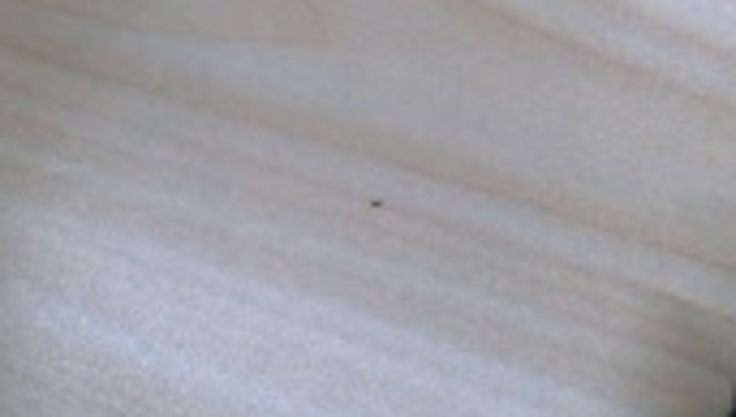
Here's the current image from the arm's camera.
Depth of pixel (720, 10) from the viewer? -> Estimated at 13.4 centimetres.
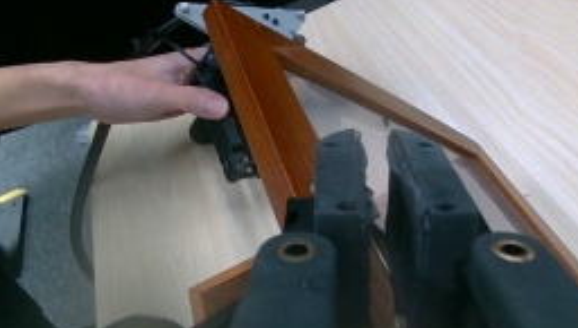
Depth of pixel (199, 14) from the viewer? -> Estimated at 31.3 centimetres.
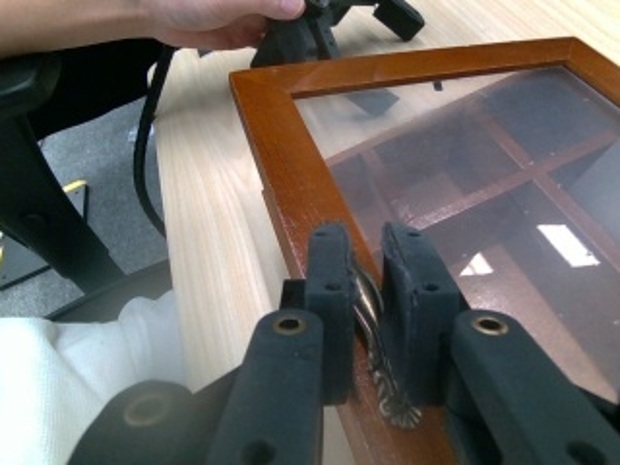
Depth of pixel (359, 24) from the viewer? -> Estimated at 40.8 centimetres.
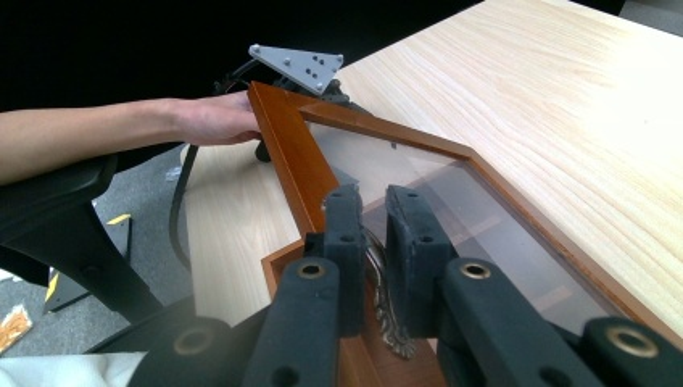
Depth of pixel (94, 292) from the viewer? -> Estimated at 50.8 centimetres.
